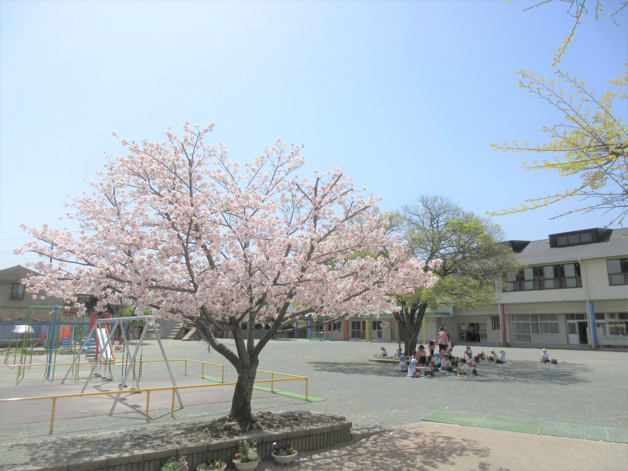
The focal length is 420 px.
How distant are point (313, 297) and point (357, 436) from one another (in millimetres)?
2786

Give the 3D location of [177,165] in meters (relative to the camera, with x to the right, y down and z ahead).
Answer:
(-2.66, -1.36, 8.12)

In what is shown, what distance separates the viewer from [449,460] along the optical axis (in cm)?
657

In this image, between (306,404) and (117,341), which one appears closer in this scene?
(306,404)

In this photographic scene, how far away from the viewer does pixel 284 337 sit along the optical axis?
185 ft

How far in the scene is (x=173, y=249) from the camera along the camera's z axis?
7082 mm

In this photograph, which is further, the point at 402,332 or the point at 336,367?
the point at 402,332

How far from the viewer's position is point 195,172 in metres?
8.23

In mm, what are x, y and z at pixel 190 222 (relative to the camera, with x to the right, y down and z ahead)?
(-2126, -227, 7172)

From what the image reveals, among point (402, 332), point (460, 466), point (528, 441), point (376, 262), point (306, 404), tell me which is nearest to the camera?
point (460, 466)

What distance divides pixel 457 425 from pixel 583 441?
224 centimetres

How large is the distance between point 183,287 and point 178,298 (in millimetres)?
231

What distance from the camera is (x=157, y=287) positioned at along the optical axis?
7.19m

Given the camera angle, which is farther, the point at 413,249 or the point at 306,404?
the point at 413,249

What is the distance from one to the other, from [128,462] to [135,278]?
105 inches

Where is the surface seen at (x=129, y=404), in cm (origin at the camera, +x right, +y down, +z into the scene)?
(-515, 472, 1164)

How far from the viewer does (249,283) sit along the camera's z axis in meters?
7.59

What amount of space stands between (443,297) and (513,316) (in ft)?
59.8

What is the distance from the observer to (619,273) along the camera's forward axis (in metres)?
30.9

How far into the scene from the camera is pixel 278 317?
8.42 metres

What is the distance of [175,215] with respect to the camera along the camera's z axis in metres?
7.01

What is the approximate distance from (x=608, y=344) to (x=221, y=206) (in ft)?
115

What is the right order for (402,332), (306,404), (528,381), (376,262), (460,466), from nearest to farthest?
(460,466)
(376,262)
(306,404)
(528,381)
(402,332)
